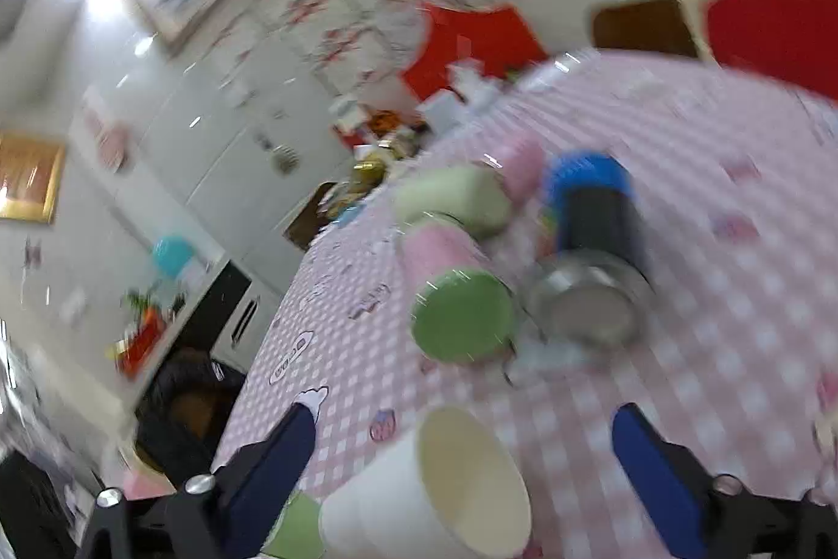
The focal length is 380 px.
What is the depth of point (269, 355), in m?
0.534
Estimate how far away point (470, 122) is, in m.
0.761
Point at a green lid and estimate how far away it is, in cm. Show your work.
Position in the image: (462, 318)
Edges: (411, 315), (514, 315)
Size in the image = 514 − 411 = 103 px
Real size ≈ 6.3 cm
Distance = focal length × real size / size in the image = 380 × 6.3 / 103 = 23.2 cm
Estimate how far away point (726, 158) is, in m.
0.222
